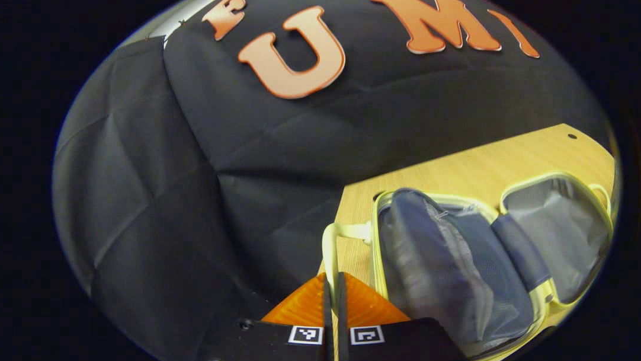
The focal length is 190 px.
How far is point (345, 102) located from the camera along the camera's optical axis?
19.16 inches

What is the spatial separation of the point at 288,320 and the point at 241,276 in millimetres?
664

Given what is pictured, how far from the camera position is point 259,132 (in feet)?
1.883

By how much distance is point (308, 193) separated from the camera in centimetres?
67.2

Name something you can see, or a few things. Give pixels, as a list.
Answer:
- pale yellow suitcase [429, 260]

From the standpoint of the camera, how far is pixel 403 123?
0.480 metres

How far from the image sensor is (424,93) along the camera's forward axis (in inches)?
16.11

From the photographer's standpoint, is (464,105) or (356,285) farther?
(464,105)

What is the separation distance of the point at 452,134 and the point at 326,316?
0.599 metres

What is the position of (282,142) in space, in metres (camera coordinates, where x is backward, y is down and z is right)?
(-0.584, -0.139, -0.124)

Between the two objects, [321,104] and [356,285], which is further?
[321,104]

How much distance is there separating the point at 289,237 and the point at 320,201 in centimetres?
20.1

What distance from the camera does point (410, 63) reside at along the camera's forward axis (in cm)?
36.7

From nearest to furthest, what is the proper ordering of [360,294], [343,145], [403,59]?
[360,294]
[403,59]
[343,145]

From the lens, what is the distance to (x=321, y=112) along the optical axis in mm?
516

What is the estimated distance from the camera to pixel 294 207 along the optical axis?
702 millimetres

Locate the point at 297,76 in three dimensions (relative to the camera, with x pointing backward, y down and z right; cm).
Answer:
(-45.9, -33.7, -7.2)

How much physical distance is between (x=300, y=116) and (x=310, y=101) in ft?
0.196
